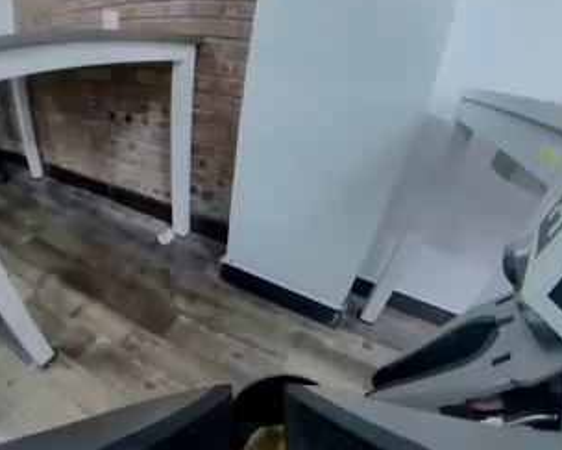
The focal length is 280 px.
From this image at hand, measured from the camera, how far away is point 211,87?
873mm

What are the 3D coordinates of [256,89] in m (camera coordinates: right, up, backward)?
(-0.057, 0.329, -0.647)

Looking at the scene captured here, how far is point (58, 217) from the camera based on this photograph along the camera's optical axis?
1.08 meters

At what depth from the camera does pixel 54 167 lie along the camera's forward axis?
1.32 meters

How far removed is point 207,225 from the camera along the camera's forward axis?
3.748 ft

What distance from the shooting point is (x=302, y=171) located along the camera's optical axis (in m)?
0.71

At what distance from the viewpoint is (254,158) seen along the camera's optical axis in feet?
2.41

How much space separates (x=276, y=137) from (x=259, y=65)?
178 millimetres

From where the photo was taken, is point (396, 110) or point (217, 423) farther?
point (396, 110)

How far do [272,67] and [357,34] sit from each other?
0.662 ft

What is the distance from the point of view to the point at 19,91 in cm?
108.2

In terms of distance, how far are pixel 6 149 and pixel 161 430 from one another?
93.32 inches

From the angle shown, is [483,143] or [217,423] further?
[483,143]

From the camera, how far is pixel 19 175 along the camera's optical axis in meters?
1.34

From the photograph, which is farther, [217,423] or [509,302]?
[509,302]

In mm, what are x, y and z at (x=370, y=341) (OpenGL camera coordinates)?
(303, -383, -867)

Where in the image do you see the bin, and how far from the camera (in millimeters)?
(263, 393), 473 millimeters

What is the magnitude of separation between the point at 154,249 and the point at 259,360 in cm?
61.4
